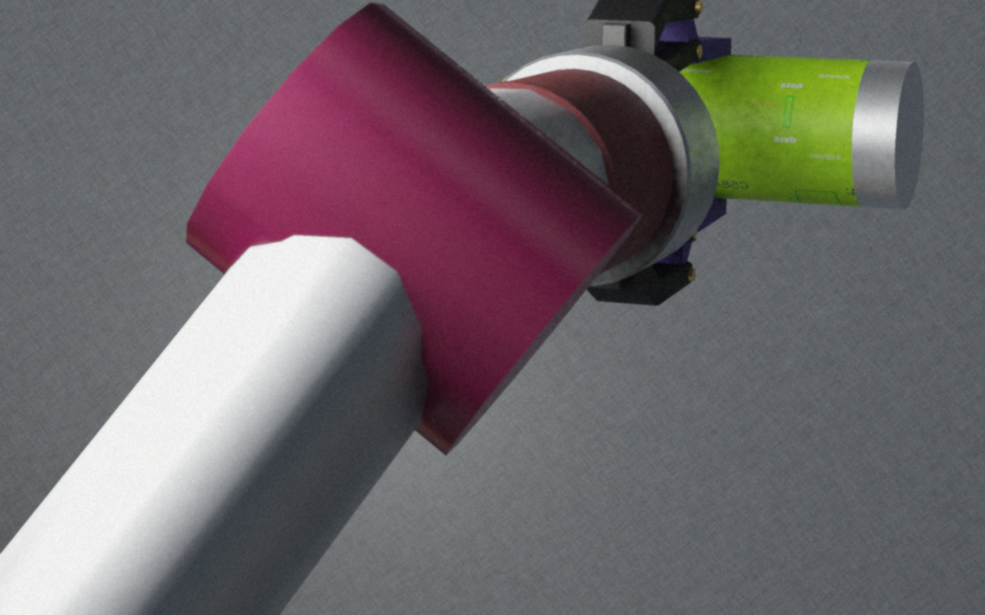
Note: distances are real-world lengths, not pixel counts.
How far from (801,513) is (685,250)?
1003mm

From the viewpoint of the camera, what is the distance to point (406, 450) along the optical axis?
1.810 meters

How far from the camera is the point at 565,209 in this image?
1.944 feet

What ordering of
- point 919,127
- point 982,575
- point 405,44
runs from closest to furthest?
point 405,44, point 919,127, point 982,575

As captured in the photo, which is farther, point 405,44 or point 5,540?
point 5,540

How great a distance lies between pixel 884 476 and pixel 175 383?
1296mm

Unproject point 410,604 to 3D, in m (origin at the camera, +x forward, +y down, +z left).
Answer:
(1.801, 0.225, 0.062)

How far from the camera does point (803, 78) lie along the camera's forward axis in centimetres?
84.4

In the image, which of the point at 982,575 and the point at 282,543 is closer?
the point at 282,543

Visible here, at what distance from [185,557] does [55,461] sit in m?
1.287

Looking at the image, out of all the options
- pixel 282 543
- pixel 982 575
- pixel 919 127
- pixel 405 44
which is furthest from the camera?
pixel 982 575

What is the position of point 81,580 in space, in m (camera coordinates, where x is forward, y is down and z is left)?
(0.544, 0.062, 0.094)

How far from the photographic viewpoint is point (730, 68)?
33.70 inches

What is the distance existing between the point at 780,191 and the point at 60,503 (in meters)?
0.368

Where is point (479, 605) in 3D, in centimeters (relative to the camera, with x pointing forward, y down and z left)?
(180.1, 22.5, 1.0)

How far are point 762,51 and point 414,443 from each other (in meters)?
0.403

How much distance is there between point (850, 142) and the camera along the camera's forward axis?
2.731 feet

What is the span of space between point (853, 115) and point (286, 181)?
0.996 feet

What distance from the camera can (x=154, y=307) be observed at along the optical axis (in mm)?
1820

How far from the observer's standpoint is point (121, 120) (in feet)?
6.008

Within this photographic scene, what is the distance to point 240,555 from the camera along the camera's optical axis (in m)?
0.558

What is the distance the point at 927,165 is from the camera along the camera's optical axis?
182.8 cm

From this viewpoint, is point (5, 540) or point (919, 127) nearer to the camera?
point (919, 127)
